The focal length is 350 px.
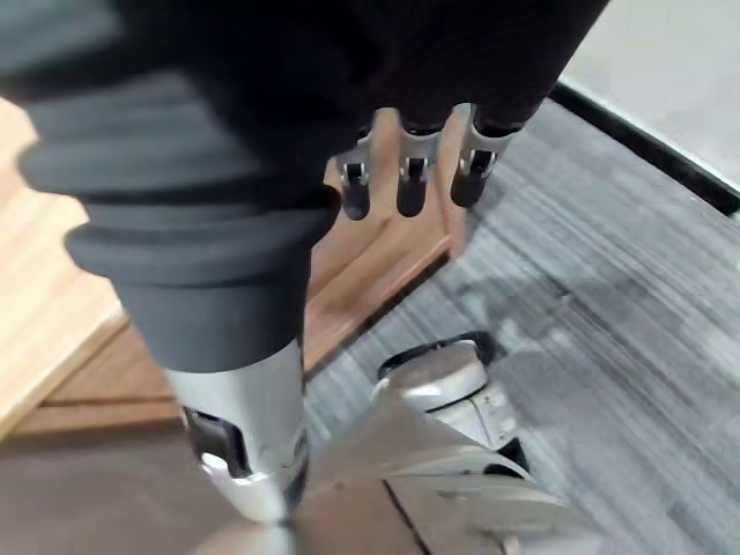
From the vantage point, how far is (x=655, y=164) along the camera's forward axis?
0.683 meters

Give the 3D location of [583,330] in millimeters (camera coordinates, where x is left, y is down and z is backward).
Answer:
(-406, 71, -633)

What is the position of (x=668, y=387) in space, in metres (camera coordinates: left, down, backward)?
(-0.517, 0.163, -0.578)

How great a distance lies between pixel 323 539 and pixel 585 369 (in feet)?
2.153

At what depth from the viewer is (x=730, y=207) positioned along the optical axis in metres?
0.626

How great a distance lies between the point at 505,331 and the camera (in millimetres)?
665

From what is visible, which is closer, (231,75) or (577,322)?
(231,75)

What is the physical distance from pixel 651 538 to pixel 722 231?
0.543 metres

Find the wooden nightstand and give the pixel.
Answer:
[46,313]

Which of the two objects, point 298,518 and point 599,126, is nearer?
point 298,518

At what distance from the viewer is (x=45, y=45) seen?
0.111 ft

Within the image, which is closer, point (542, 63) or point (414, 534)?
point (542, 63)

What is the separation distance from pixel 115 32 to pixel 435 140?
12.4 centimetres

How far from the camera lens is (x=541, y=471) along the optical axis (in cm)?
58.9

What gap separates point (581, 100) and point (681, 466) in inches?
28.49

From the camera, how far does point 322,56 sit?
4.4 cm

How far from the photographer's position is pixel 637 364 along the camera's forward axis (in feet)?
1.962

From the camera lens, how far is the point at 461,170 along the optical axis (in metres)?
0.154
